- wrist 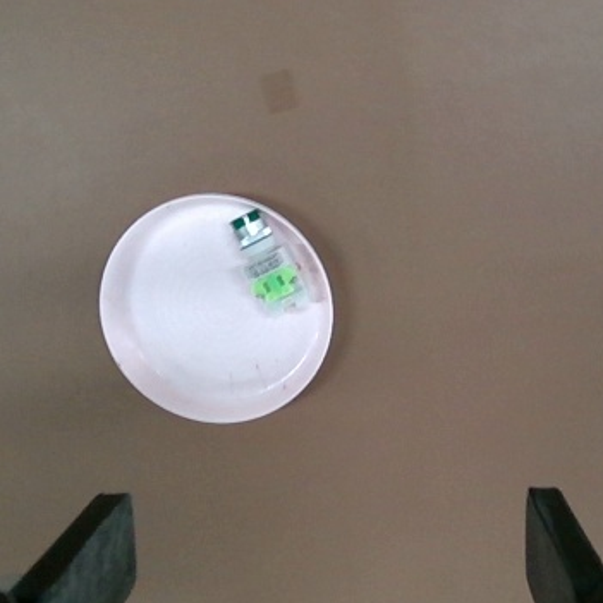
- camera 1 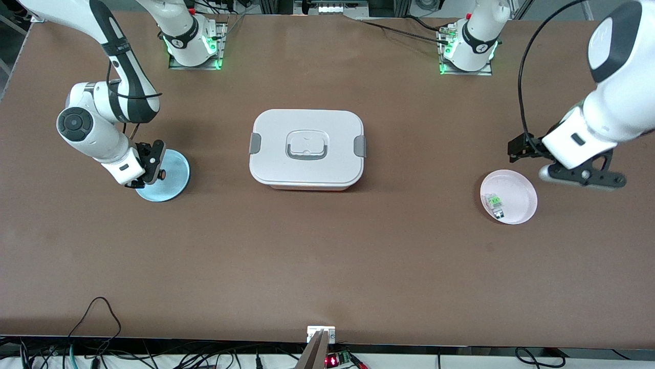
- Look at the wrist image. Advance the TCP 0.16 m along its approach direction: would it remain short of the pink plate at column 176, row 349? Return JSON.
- {"answer": true}
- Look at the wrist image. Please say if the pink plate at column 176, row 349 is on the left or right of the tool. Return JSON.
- {"answer": "left"}
